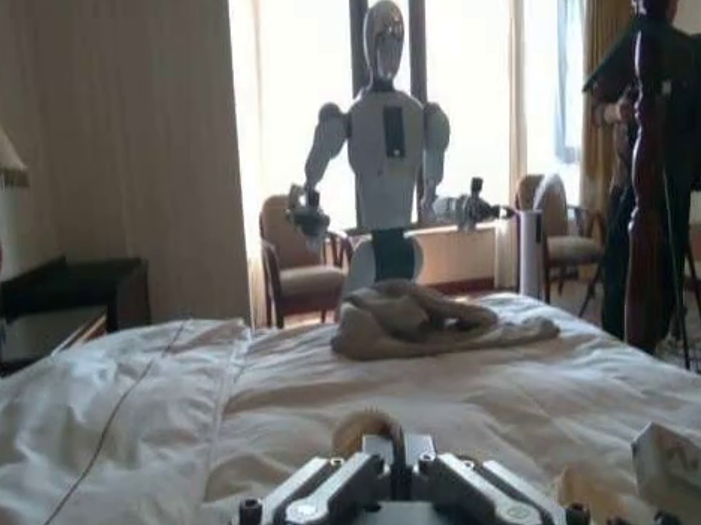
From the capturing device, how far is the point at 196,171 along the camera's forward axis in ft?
10.696

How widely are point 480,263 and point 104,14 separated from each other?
3.405m

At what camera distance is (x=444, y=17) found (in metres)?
4.707

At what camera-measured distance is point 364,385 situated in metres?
1.122

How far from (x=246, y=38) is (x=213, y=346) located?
10.684 ft

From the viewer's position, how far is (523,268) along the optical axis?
3747mm

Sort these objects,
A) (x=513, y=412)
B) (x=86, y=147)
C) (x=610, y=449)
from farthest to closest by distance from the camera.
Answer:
(x=86, y=147) → (x=513, y=412) → (x=610, y=449)

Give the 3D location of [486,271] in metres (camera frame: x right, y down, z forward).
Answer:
(1.326, 0.067, 4.705)

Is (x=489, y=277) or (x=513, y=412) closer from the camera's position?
(x=513, y=412)

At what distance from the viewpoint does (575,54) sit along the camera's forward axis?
4.656 m

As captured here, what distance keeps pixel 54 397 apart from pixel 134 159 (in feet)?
8.051

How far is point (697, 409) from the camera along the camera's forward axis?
86.1 cm

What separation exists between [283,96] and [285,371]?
11.224ft

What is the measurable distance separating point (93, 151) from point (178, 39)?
75.1cm

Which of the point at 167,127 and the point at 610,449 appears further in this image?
the point at 167,127

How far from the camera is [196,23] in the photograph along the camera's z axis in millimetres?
3222

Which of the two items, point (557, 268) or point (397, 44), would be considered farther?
point (557, 268)

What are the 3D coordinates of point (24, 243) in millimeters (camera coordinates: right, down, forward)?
(-1721, -75, 2645)

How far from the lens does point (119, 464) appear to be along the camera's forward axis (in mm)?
768

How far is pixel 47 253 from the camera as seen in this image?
289.4cm

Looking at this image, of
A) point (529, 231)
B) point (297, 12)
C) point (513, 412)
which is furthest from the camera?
point (297, 12)

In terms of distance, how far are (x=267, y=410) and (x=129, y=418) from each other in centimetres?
27.2

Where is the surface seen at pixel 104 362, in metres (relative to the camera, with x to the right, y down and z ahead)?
(-0.572, 0.176, 1.149)
